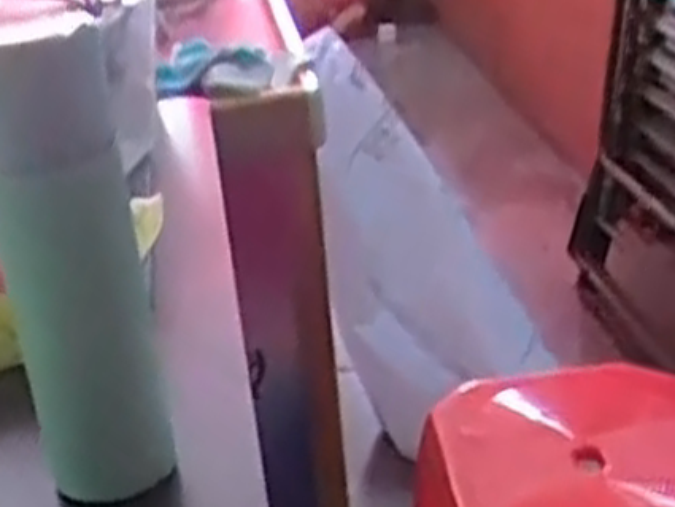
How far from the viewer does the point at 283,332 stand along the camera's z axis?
5.089 ft

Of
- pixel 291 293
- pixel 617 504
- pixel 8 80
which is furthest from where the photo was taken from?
pixel 291 293

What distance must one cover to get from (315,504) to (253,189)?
20.50 inches

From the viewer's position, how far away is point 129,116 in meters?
1.140

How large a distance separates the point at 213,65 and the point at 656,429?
73.9cm

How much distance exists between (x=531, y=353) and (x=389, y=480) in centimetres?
35.7

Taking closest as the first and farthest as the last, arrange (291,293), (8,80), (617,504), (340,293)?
(8,80) → (617,504) → (291,293) → (340,293)

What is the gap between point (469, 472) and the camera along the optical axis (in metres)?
1.135

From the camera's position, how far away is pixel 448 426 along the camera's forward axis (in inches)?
48.09

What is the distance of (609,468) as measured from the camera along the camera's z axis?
1078mm

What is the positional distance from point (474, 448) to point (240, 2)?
4.996ft

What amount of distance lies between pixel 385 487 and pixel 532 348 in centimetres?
37.1

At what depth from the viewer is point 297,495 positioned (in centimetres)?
167.6

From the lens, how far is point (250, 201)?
1.424 m

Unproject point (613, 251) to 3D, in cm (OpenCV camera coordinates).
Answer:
(60.1, -0.2, 265.3)

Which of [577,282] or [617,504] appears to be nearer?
[617,504]

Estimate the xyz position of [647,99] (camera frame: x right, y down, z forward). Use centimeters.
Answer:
(59.8, -29.7, 237.6)

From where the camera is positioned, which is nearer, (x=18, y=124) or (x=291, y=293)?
(x=18, y=124)

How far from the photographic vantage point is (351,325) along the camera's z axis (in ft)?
6.465

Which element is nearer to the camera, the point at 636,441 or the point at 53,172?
the point at 53,172

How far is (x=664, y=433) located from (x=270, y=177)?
21.57 inches

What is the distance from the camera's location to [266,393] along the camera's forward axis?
5.220 ft

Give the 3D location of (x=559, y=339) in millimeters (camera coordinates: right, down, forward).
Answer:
(476, 185, 2595)
